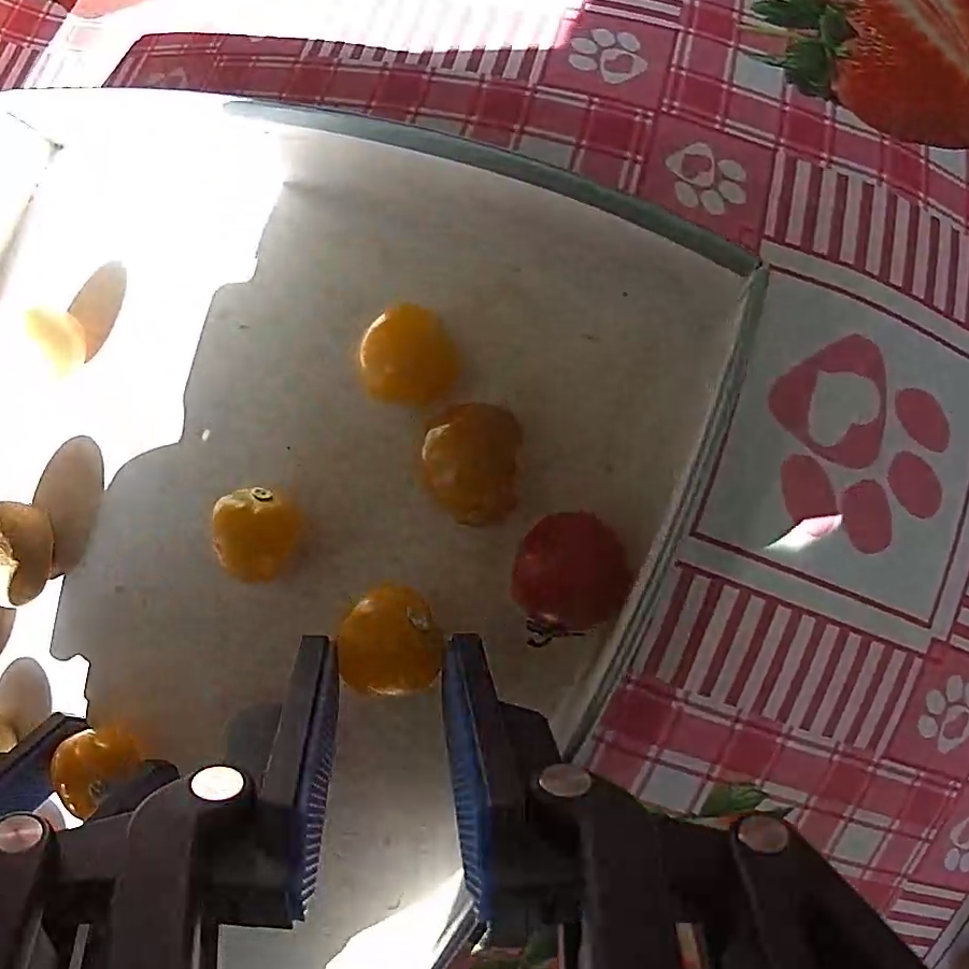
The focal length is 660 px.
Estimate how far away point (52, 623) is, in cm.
16.7
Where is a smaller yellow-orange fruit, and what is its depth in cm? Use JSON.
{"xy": [389, 642], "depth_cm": 12.1}
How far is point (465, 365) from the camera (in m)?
0.136
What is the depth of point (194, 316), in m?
0.155
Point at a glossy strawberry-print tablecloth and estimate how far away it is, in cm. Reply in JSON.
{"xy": [887, 210], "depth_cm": 10.9}
